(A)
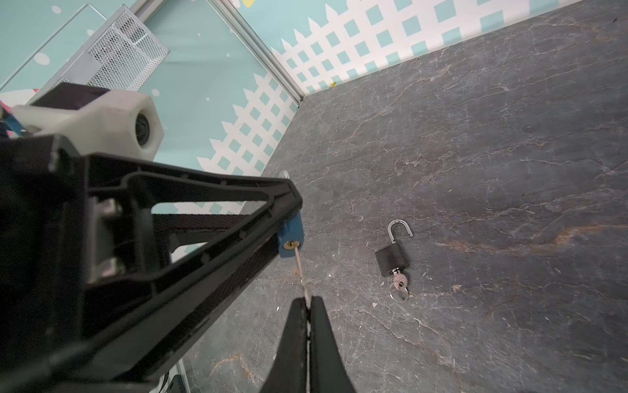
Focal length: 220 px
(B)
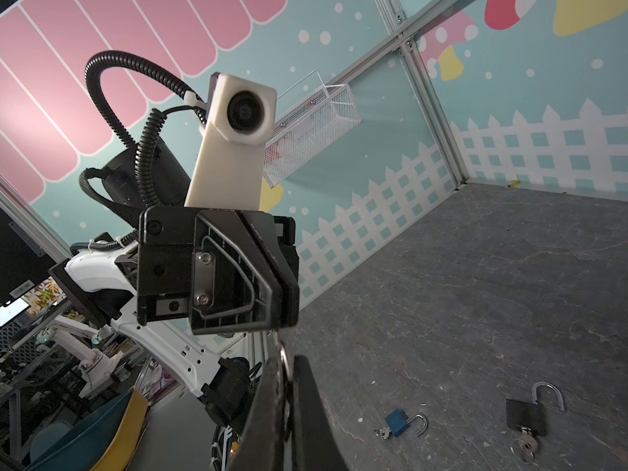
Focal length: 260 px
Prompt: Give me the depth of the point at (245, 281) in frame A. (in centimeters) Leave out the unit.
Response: 10.1

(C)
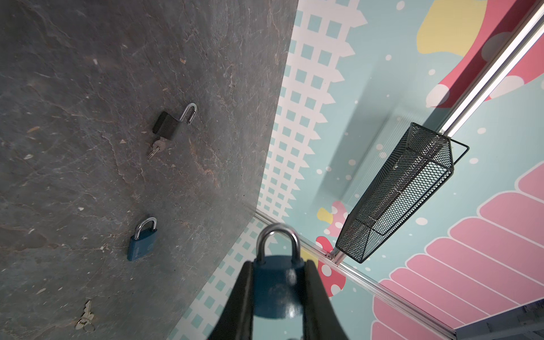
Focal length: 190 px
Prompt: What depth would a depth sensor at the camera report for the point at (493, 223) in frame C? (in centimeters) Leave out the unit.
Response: 52.4

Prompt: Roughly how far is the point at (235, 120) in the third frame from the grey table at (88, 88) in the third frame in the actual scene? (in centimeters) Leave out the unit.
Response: 25.0

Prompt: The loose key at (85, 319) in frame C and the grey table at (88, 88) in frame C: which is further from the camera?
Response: loose key

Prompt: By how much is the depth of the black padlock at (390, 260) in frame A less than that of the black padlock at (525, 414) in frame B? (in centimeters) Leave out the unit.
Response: 7.4

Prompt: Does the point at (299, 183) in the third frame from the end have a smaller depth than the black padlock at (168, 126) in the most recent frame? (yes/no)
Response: No.

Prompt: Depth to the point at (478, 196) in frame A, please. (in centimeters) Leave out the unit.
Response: 24.5

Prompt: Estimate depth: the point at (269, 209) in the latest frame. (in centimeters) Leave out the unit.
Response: 93.6

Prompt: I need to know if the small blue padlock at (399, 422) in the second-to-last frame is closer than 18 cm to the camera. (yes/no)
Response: No.

